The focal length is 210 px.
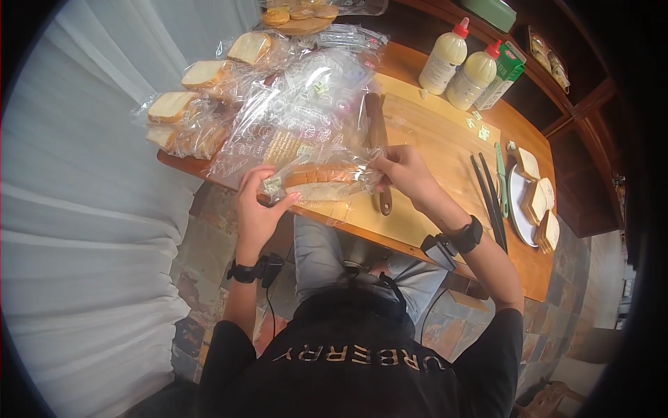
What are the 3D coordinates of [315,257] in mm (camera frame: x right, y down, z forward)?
(3, 112, 570)

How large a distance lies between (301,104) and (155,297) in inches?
53.68

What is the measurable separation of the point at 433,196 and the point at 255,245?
278 millimetres

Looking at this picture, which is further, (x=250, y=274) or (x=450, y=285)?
(x=450, y=285)

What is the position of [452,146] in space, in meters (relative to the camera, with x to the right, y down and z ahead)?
(0.303, -0.152, 0.380)

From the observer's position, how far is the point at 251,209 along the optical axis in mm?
322

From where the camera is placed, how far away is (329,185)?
326 mm

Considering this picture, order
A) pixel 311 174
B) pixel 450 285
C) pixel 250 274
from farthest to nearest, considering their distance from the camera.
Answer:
pixel 450 285, pixel 250 274, pixel 311 174

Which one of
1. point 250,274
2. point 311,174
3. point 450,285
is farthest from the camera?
point 450,285

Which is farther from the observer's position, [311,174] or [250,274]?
[250,274]

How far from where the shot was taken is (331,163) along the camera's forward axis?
0.314 meters

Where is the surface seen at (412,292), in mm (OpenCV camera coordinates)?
(287, 224, 554)

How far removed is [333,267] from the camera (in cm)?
58.3

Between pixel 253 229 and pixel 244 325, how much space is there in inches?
8.73

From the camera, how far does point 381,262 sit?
980 millimetres

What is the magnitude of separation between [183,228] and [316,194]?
114.5 cm

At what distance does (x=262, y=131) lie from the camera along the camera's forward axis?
41.2 cm

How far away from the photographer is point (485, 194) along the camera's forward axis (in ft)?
1.130

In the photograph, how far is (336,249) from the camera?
636 mm

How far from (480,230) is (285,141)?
1.244ft

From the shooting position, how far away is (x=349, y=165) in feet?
1.024

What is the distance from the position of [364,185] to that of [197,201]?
46.16 inches
